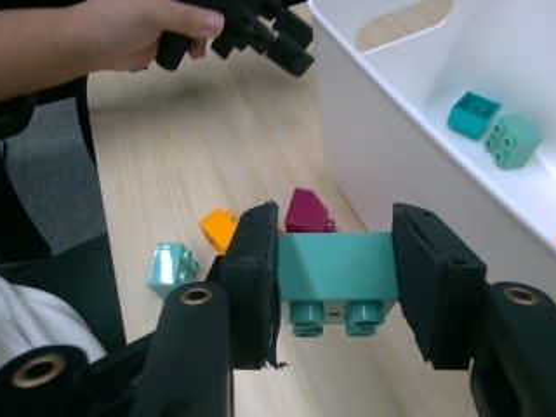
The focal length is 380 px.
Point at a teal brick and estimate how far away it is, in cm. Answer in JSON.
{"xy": [513, 143], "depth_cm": 29.4}
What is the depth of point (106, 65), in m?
0.326
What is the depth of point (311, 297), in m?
0.090
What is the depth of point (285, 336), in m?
0.252
